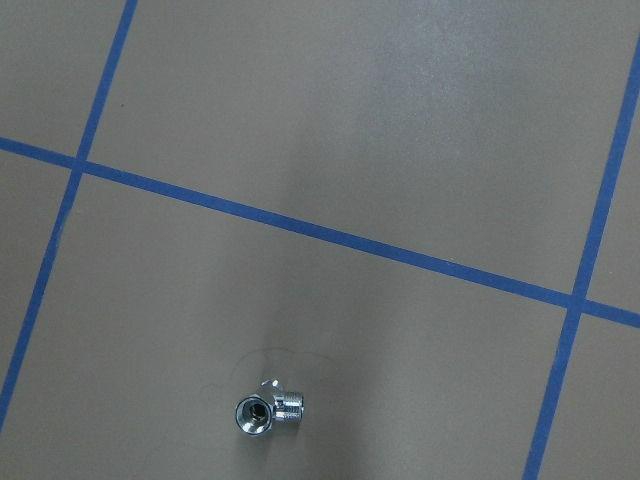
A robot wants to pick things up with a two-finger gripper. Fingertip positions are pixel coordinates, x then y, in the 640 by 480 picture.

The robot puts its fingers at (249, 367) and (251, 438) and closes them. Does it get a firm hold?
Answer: Yes

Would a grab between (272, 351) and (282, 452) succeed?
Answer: Yes

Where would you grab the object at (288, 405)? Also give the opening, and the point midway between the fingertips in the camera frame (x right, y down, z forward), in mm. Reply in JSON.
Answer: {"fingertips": [[272, 368], [274, 436]], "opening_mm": 46, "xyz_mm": [-33, 115, 323]}

